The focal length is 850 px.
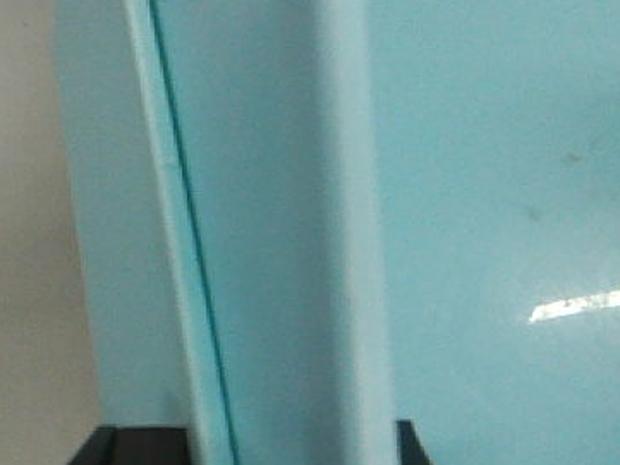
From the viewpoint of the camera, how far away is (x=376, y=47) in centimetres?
17.3

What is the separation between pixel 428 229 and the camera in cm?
17.5

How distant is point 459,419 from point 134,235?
82 mm

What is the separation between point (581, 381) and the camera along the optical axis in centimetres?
18.6

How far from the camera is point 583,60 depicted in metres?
0.199

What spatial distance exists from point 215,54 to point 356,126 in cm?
2.9

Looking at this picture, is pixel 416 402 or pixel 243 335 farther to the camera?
pixel 416 402

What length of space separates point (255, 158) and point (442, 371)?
9.8cm

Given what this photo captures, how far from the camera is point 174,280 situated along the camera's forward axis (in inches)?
4.21

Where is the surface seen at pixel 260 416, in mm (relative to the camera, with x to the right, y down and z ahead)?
(-5, 20, 92)

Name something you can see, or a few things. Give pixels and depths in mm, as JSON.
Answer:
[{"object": "blue bin", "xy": [531, 114], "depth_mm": 190}]

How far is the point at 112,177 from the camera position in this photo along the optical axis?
14.6 centimetres

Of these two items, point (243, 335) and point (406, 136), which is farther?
point (406, 136)

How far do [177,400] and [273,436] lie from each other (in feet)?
0.078

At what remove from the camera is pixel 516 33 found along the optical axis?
0.191 metres

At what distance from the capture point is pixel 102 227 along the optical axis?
0.179 metres

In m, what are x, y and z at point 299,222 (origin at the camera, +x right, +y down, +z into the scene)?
(-0.001, -0.001, 0.082)

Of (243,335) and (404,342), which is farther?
(404,342)
